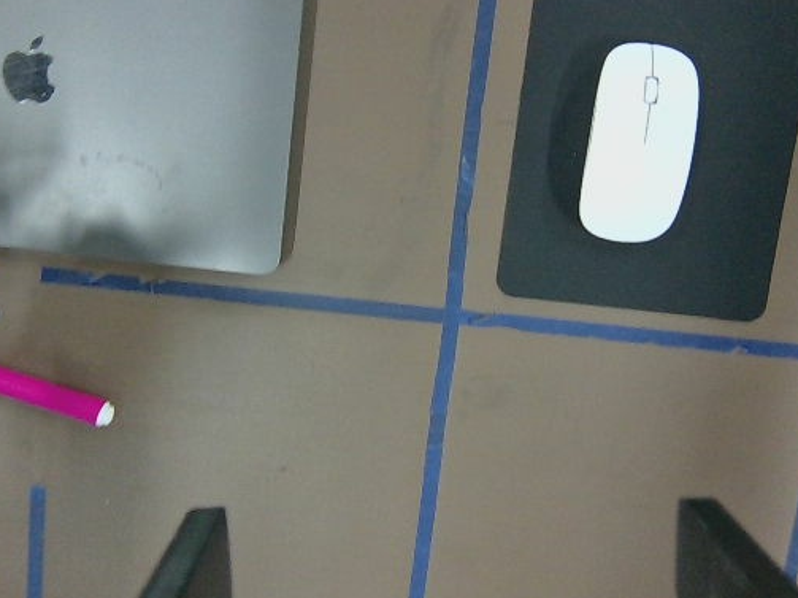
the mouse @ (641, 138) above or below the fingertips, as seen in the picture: Above
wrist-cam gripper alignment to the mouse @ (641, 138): Right: 0.13 m; up: 0.09 m
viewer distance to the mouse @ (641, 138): 0.41 m
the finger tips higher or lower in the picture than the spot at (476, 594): Higher
